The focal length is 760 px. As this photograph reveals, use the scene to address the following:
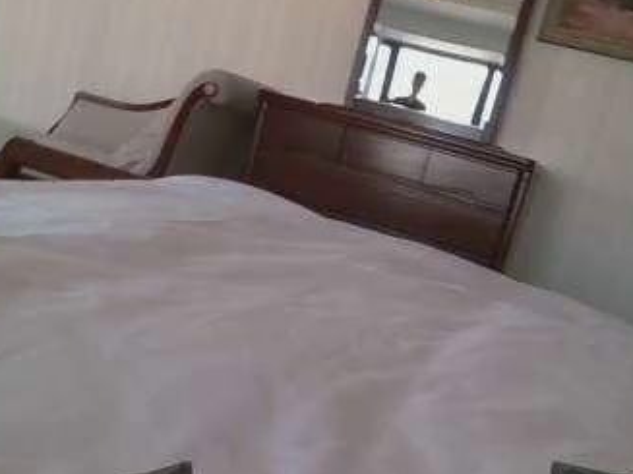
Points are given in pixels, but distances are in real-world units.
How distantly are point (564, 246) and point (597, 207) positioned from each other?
0.213 metres

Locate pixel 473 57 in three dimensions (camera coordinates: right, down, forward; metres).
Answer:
(0.681, -0.773, 3.339)

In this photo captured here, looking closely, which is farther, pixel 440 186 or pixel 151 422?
pixel 440 186

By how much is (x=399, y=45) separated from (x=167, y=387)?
314.6 cm

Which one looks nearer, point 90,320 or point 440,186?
point 90,320

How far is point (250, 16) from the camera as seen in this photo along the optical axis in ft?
12.145

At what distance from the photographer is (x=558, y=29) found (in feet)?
10.651

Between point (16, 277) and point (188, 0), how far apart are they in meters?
3.449

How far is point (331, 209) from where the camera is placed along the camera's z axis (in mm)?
3094

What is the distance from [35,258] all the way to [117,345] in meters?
0.177

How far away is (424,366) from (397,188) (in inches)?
94.72

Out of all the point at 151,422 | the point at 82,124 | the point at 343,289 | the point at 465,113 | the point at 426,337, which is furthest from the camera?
the point at 82,124

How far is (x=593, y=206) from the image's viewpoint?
10.617 ft

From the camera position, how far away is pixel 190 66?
150.11 inches

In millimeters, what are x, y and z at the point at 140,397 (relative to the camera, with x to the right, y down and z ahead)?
(-104, 96, 446)

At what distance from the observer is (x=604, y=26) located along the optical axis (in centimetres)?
318.5

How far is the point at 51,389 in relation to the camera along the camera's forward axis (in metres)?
0.428

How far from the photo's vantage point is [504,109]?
3332mm

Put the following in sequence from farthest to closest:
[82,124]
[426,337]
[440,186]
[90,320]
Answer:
[82,124]
[440,186]
[426,337]
[90,320]

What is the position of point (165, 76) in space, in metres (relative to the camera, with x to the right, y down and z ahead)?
(-0.745, -0.788, 3.863)

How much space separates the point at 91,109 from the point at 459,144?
1919 mm

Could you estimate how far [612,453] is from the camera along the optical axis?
0.533 meters

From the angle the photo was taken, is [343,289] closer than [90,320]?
No
